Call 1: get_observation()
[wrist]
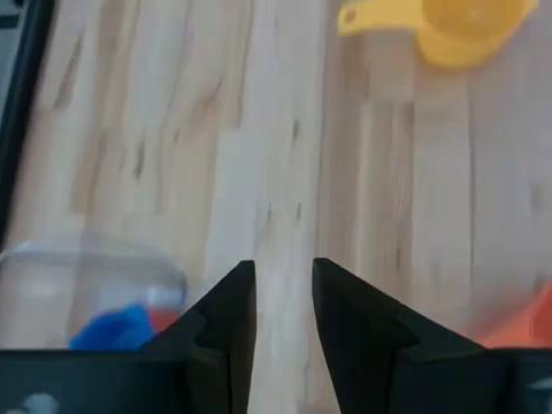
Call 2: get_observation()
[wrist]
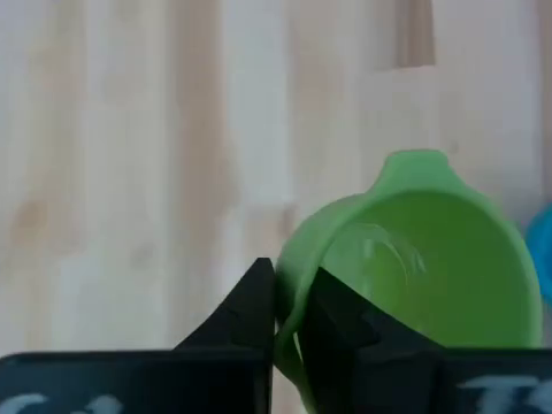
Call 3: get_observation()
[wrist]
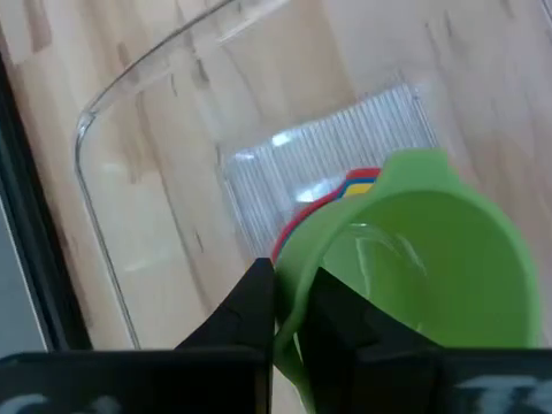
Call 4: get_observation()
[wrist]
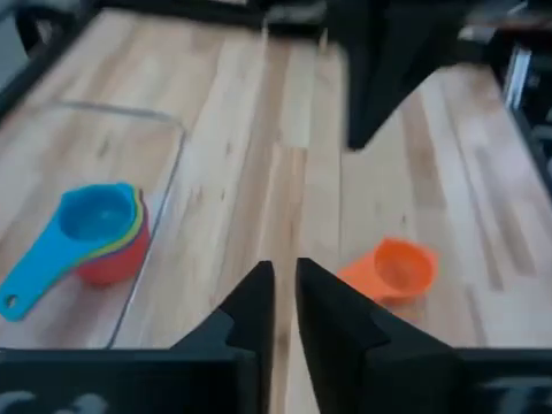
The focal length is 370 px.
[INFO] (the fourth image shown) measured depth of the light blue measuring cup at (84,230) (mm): 308
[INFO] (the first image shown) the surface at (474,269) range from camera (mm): 299
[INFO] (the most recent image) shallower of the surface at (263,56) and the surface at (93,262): surface at (93,262)
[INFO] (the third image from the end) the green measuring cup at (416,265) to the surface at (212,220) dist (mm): 132
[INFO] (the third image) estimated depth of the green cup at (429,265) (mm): 129
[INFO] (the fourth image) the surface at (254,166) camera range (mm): 473
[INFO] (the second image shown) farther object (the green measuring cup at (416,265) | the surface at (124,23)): surface at (124,23)
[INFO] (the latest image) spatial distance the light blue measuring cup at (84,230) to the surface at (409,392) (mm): 318
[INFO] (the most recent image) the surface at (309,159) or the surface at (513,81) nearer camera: surface at (309,159)
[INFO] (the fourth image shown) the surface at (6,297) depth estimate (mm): 268
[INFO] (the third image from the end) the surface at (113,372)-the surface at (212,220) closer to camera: surface at (113,372)
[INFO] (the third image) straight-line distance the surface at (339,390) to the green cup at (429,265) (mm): 78
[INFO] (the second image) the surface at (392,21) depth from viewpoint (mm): 222
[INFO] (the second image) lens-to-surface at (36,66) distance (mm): 255
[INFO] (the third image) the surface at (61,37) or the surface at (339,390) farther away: surface at (61,37)
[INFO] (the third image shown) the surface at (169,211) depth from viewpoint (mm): 240
